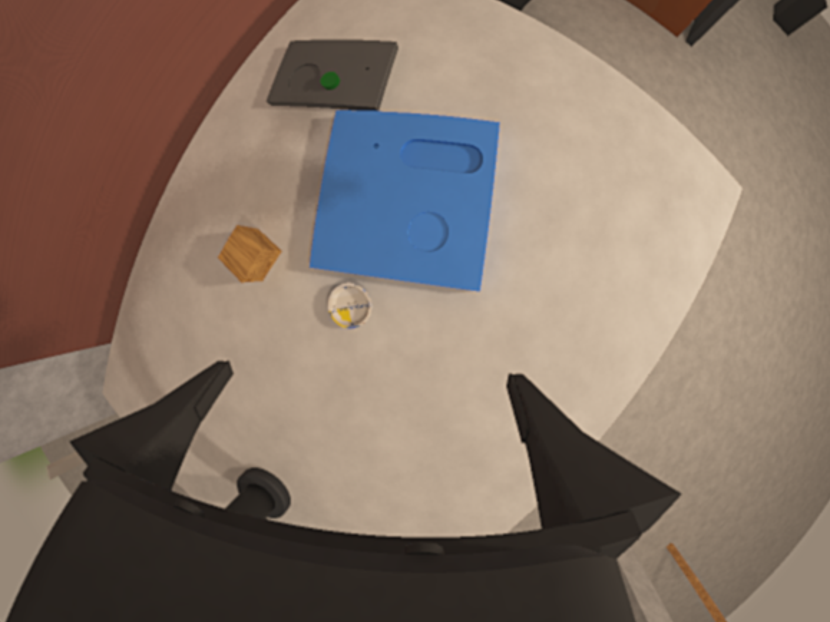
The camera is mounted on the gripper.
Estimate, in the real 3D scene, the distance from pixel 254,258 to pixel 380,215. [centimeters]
15.2
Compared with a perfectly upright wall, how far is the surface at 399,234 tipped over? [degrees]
90
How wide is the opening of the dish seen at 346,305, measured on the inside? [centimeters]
4.7
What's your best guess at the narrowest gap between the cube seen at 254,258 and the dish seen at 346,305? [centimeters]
8.7
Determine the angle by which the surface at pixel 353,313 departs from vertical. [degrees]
89
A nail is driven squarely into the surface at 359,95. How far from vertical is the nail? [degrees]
0
